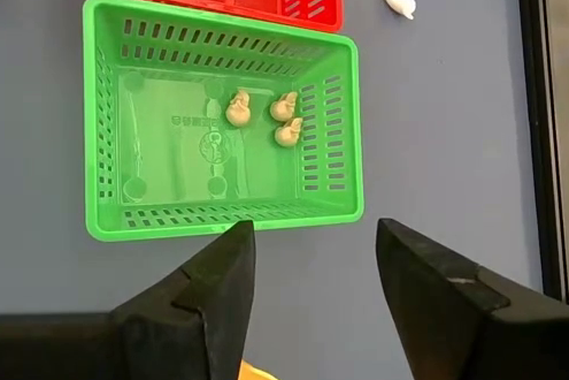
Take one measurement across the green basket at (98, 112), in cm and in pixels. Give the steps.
Actual size ≈ 15.1 cm
Edges: (84, 118), (359, 113)
Size in the image = √((359 − 84)² + (118 − 113)²) = 275 px
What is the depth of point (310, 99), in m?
0.26
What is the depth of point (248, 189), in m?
0.26
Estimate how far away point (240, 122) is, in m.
0.24
